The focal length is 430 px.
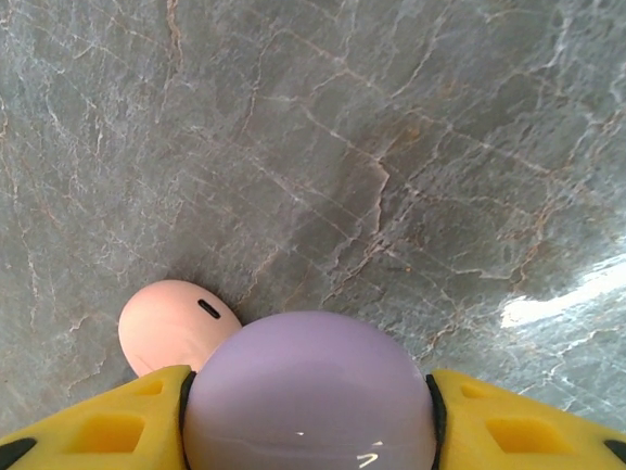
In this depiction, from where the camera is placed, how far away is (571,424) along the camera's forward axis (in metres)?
0.07

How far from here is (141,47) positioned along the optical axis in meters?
0.11

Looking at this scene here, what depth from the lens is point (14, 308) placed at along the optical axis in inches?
8.62

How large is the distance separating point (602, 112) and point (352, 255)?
0.07 m

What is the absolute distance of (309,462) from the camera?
0.224ft

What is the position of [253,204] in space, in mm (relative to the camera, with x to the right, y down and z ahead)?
(-17, -9, 122)

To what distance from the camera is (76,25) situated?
11.8 cm

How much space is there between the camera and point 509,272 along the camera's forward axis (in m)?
0.10

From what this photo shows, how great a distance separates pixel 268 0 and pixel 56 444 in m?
0.09

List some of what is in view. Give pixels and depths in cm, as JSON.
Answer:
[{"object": "lilac case", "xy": [302, 431], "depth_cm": 6.8}]

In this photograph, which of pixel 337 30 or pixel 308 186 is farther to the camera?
pixel 308 186

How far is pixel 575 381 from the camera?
106 mm

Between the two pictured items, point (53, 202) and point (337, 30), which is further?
point (53, 202)

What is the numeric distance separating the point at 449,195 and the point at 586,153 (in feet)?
0.09

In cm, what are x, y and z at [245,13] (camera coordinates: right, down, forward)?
(-1.6, -5.1, 9.7)

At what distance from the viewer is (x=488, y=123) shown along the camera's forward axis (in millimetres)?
87

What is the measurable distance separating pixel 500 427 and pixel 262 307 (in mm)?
86

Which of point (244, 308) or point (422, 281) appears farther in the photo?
point (244, 308)
